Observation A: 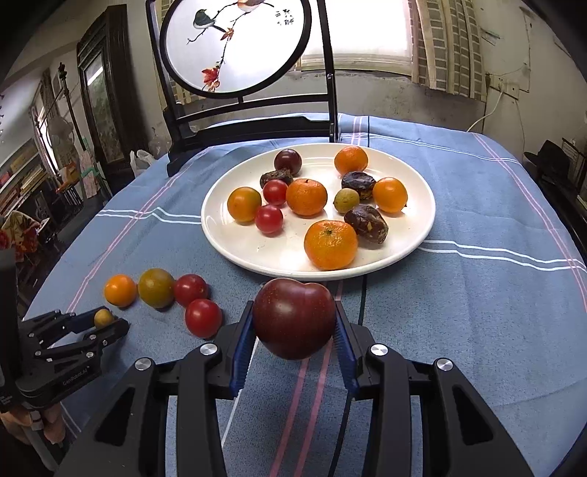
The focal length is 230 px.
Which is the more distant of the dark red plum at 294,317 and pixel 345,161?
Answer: Pixel 345,161 is the farther one.
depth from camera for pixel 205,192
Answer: The camera is 32.9 centimetres from pixel 205,192.
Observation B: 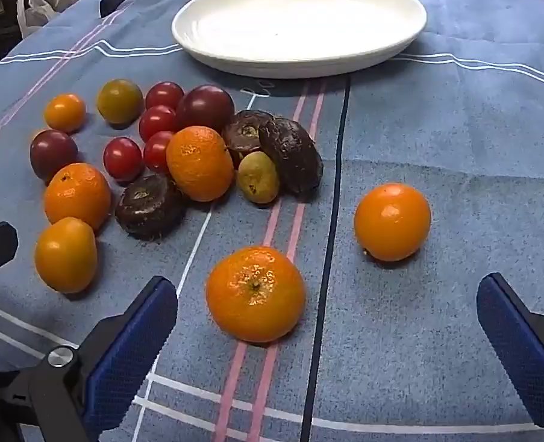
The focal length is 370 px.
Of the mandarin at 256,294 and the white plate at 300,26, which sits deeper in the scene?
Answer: It's the white plate.
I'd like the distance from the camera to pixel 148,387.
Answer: 15.4 centimetres, roughly.
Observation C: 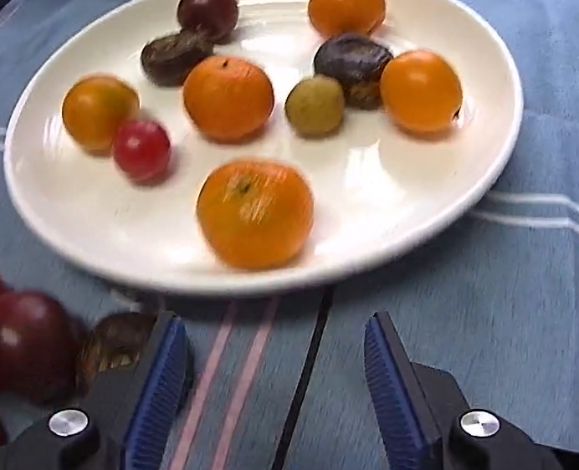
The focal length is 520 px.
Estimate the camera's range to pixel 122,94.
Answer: It's 23.8 centimetres away.
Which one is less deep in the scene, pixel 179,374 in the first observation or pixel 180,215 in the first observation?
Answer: Pixel 179,374 in the first observation, I think.
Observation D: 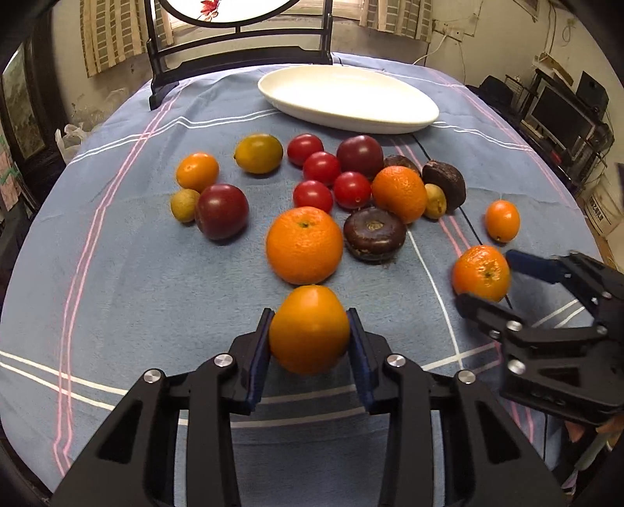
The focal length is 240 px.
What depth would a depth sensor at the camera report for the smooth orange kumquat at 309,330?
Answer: Looks like 9.2 centimetres.
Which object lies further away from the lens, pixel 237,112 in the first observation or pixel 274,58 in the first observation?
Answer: Farther: pixel 237,112 in the first observation
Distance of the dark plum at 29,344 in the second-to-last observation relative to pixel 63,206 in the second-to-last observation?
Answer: About 8.0 centimetres.
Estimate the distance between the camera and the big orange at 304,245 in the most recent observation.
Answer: 12.5 centimetres or so.
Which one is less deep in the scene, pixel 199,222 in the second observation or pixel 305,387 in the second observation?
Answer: Pixel 305,387 in the second observation, by the look of it.
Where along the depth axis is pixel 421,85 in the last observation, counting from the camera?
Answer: It's 41.8 centimetres away.
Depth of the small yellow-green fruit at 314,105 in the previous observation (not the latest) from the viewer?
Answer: It's 23.0 centimetres away.
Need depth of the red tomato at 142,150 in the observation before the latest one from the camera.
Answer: Depth: 22.0 centimetres.
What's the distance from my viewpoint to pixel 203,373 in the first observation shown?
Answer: Estimated at 6.2 centimetres.
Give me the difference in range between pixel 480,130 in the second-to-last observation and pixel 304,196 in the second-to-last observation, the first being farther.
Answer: It's 3.4 centimetres deeper.
